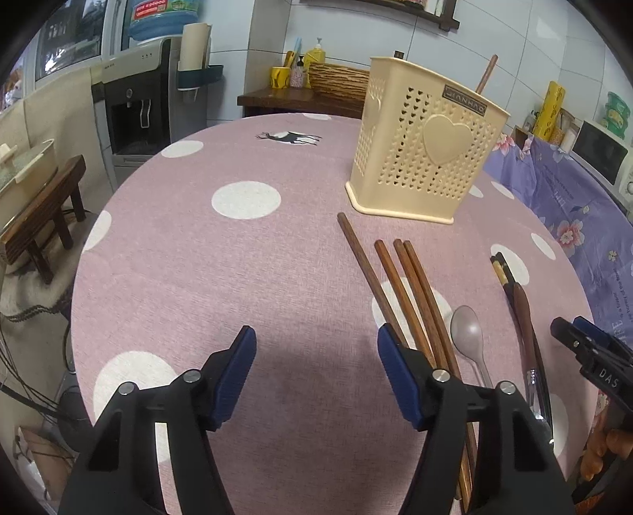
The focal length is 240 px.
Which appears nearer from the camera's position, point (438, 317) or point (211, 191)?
point (438, 317)

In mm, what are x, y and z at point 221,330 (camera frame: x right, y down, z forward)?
(-58, 39, 136)

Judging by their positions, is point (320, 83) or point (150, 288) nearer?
point (150, 288)

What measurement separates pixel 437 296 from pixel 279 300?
0.408 feet

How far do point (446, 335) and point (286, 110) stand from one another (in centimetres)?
82.8

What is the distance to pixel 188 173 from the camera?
253 mm

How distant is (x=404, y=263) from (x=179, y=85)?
0.802 meters

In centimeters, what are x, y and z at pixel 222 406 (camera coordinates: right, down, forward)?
(-3.2, 4.7, 6.7)

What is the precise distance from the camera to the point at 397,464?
0.307 ft

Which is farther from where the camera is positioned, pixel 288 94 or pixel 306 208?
pixel 288 94

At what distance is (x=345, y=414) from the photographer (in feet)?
0.372

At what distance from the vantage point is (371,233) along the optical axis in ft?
0.723

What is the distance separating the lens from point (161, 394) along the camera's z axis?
0.215 ft

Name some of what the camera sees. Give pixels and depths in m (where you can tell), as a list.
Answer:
- small metal spoon (467, 332): 0.144 m
- pink dotted tablecloth (245, 253): 0.180 m
- cream perforated utensil holder (425, 138): 0.177 m
- water dispenser (138, 95)
- low wooden stool (43, 205)

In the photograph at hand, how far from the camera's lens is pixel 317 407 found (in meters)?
0.114

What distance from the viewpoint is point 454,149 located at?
0.603ft

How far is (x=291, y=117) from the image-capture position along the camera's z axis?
46.6cm

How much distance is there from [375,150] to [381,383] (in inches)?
7.18
